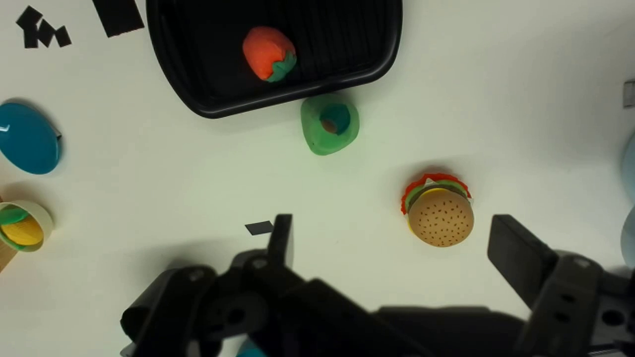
Q1. To help someone find the sandwich at (440,216), should I tell them to look left of the strawberry at (265,49) in the image?
A1. no

Q2. Viewed from the camera, which direction does the strawberry at (265,49) move if it trades places with the sandwich at (440,216): right or left?
A2. right

Q3. If fog creeps into the image from the bottom edge, which of the sandwich at (440,216) or the pear at (320,137) is swallowed first?
A3. the sandwich

Q4. A caption banner slides in from one edge of the photo. From which edge, bottom or top, must it come to cover the strawberry at (265,49) before the pear at (320,137)?
A4. top

